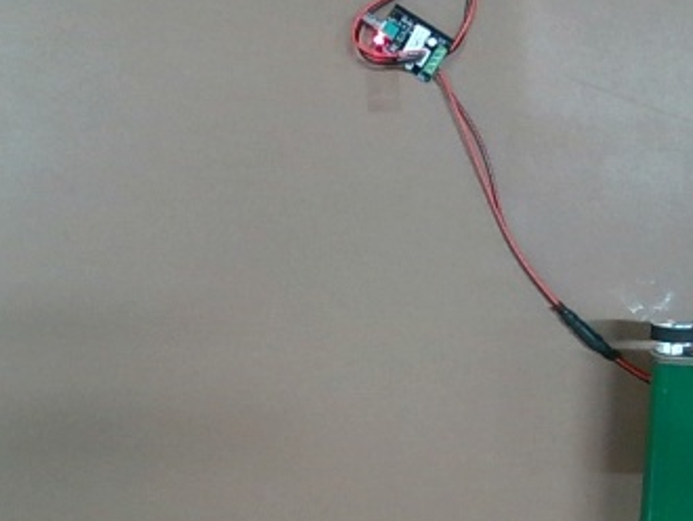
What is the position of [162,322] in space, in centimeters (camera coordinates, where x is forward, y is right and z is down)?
(60.5, -13.5, 4.6)

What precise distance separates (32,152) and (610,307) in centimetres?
43.8

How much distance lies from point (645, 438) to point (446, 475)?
6.07 inches

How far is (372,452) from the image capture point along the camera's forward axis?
0.611 metres

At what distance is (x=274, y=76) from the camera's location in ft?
1.932

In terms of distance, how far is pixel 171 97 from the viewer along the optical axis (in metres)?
0.591

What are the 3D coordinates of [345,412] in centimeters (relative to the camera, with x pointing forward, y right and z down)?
(60.9, -0.1, 11.4)

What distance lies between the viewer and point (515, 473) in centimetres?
61.1

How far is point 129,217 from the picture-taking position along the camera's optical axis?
59.9cm

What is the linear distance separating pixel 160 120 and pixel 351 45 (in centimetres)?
14.8

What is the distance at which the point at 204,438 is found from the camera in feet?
2.007

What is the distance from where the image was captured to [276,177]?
595 mm

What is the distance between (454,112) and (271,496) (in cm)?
31.7

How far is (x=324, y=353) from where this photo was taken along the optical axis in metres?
0.605

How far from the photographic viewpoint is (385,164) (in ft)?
1.946

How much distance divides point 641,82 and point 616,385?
224mm

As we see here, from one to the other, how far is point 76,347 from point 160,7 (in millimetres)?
255

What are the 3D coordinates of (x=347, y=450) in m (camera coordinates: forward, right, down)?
(0.611, 0.001, 0.143)
